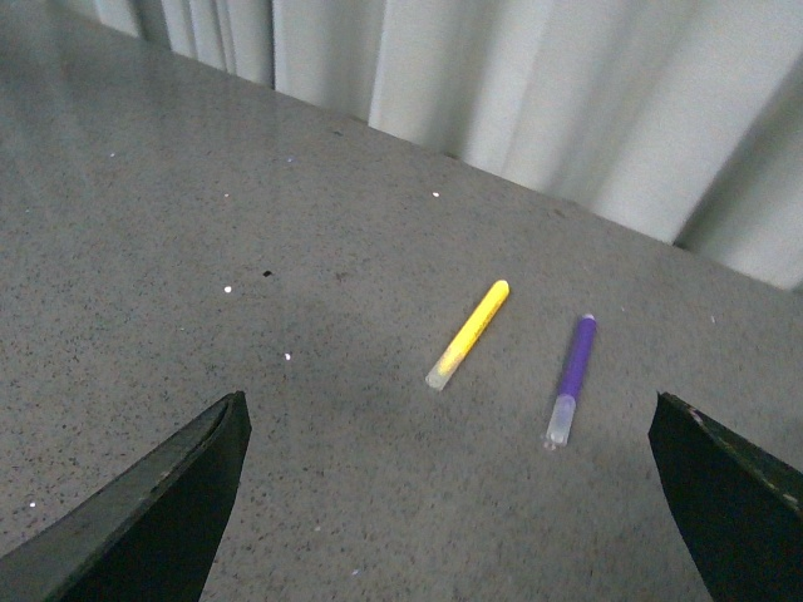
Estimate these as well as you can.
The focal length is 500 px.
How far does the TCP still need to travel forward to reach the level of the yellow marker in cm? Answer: 28.3
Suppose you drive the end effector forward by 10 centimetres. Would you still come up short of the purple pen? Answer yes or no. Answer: yes
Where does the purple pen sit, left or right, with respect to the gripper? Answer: right
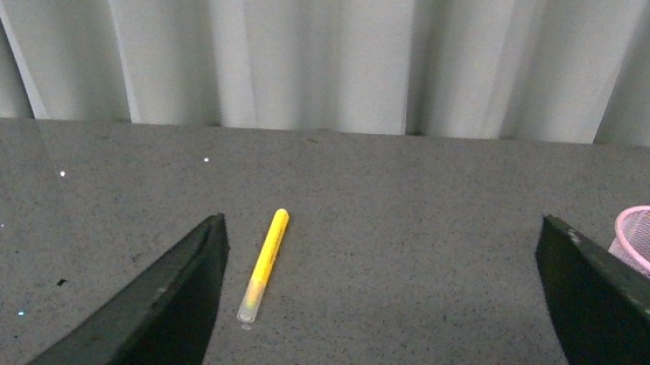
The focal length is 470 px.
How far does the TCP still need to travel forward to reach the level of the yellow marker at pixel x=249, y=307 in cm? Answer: 19.4
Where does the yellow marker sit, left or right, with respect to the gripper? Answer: left
